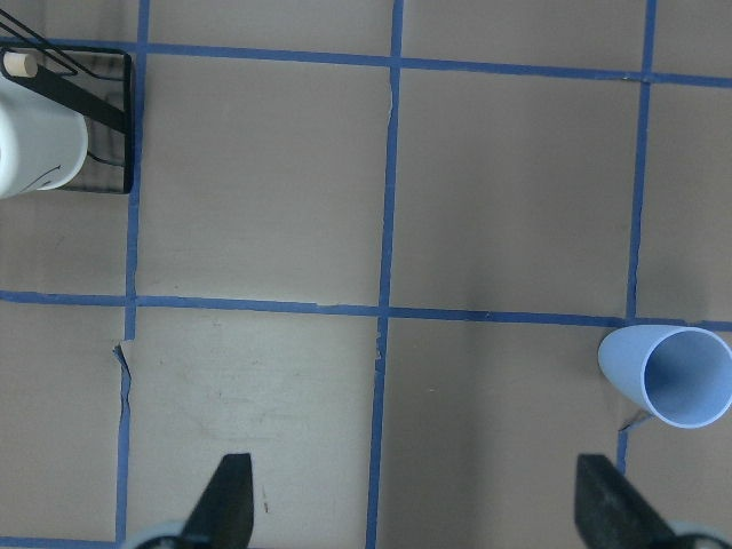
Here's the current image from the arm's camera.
[request] Depth of the spot at [53, 229] from the viewer (inches)? A rough figure will do. Answer in a sentence.
[reply] The depth of the spot at [53, 229] is 20 inches.
[request] depth from camera for the spot at [185, 341]
In inches, please. A rough figure will do. Answer in a sentence.
[reply] The camera sees the spot at [185, 341] at a depth of 20 inches.
[request] I want to know how far the spot at [199, 455] is from the camera. In inches, please. A rough figure will do. Answer in a sentence.
[reply] In this image, the depth of the spot at [199, 455] is roughly 20 inches.
[request] is the camera less than 26 inches away from the spot at [28, 528]
[reply] yes
[request] If I'm looking through this camera, how far away is the spot at [599, 192] (inches)? A rough figure will do. Answer in a sentence.
[reply] From the lens, the spot at [599, 192] is about 20 inches away.
[request] Please report the distance between the lens and the spot at [279, 53]. In inches, please. A rough figure will do. Answer in a sentence.
[reply] The distance between the camera and the spot at [279, 53] comes out to 20 inches.
